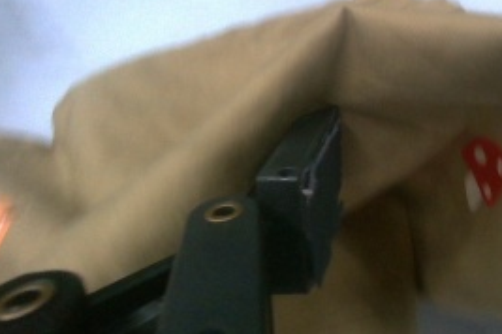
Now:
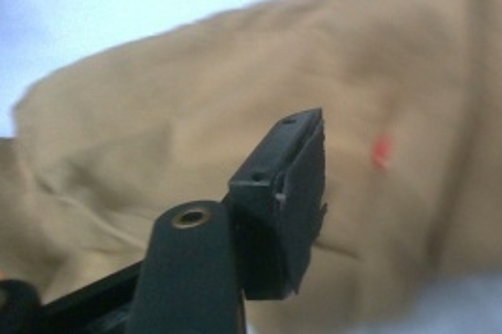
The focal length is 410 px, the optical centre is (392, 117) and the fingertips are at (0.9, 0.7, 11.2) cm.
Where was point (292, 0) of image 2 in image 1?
[297, 13]
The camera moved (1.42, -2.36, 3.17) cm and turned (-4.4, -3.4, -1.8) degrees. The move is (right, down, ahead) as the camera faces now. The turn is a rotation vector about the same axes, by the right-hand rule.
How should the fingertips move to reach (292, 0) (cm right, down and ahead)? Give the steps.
Same point in image 1: (297, 13)
Lens distortion: small
Corrected for the turn = (297, 13) rotated by (4.4, 3.4, 1.8) degrees = (324, -22)
Shift in x = 324 - 292 = 32 px
Pixels from centre = 324 - 392 = -68 px
Depth = (focal length × move right - pixels from centre × move ahead) / shift = (410 × 1.42 - (-68) × 3.17) / 32 = (582.2 - (-215.56)) / 32 = 797.76 / 32 = 24.9 cm
Right of the camera = (x - centre x) × depth / focal length = (292 - 392) × 24.9 / 410 = -6.1 cm
Down from the camera = (y - centre y) × depth / focal length = (0 - 117) × 24.9 / 410 = -7.1 cm
Offset = (right, down, depth) - fingertips = (-6.1, -7.1, 24.9) - (0.9, 0.7, 11.2) = (-7.0, -7.8, 13.7) cm
Would the fingertips close on that exact spot? no
